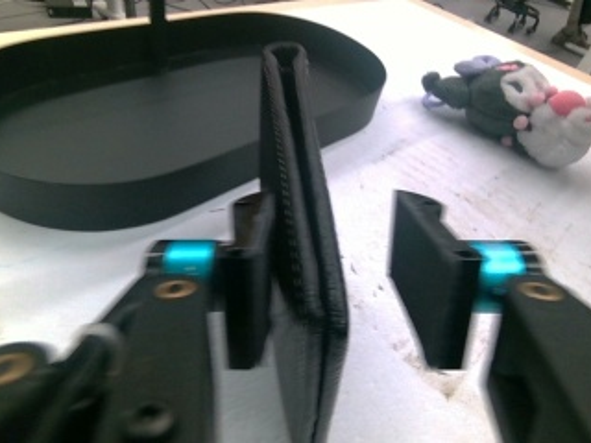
Depth reading at point (416, 179)? Use inches. Round it.
~11 inches.
Determine whether point (425, 157) or point (220, 41) is closer to the camera.
Point (425, 157).
What's the depth of point (518, 401) in this frame? Use inches. Round it.
~3 inches.
Which lies at a shorter distance from the camera: point (161, 63) or point (113, 299)?
Point (113, 299).
